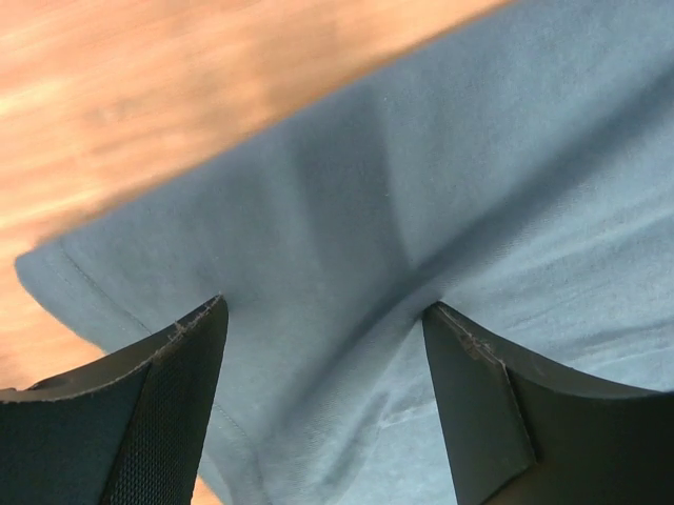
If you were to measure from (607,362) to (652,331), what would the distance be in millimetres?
20

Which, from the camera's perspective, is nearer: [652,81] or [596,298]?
[652,81]

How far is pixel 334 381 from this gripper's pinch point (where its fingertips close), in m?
0.039

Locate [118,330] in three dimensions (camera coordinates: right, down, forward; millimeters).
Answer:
(-88, 30, 164)

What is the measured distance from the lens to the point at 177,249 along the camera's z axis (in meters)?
0.148

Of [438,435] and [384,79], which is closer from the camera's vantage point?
[384,79]

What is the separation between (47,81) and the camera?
126 millimetres

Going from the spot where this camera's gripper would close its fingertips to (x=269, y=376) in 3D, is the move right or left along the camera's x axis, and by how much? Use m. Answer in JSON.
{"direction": "left", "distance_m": 0.025}

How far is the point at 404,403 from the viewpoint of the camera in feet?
0.568

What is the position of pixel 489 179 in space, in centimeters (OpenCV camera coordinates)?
(4.9, -2.4, 13.3)

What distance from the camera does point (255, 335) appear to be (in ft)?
0.530

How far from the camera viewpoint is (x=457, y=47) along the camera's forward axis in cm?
11.7

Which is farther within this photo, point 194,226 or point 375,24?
point 194,226

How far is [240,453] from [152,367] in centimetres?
12.5

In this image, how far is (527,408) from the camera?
2.86 inches

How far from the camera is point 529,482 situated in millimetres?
74

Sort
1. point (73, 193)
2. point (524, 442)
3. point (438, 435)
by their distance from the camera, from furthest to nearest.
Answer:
1. point (438, 435)
2. point (73, 193)
3. point (524, 442)

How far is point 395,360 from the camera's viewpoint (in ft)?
0.537

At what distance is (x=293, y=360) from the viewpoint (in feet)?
0.545

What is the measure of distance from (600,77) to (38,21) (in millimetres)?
165

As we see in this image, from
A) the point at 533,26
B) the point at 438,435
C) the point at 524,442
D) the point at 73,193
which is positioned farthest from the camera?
the point at 438,435

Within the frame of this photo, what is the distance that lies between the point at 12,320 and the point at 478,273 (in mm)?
183

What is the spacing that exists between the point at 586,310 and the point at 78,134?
0.186m

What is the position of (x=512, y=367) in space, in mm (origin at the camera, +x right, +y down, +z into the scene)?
(35, 23, 83)

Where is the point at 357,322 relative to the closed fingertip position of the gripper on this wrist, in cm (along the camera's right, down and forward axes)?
(1.1, 0.7, 0.8)

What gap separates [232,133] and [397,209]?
5.9 centimetres

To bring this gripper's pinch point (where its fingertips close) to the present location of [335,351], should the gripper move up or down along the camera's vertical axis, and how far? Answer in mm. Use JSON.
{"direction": "down", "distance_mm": 20}
